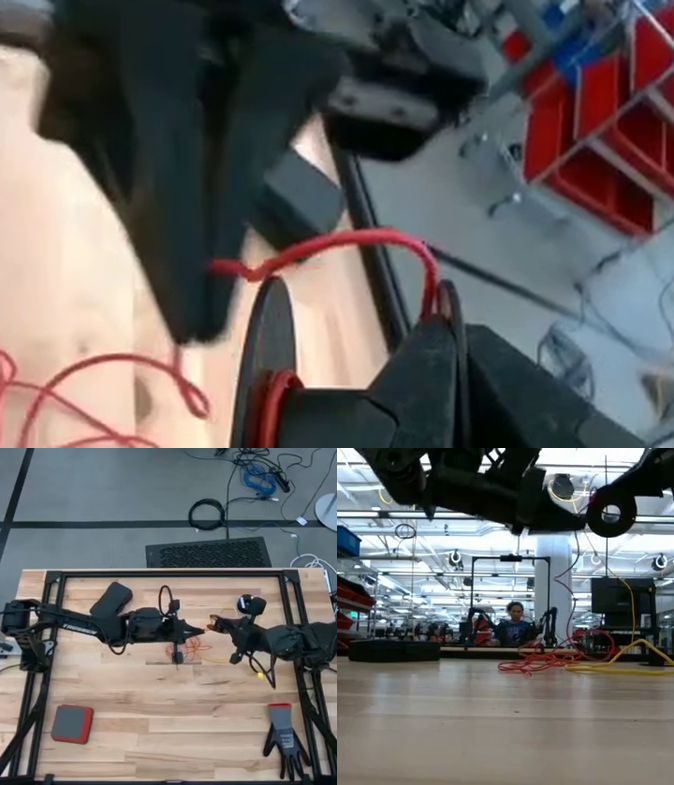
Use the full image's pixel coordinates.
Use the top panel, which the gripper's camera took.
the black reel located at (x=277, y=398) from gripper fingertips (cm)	3.2
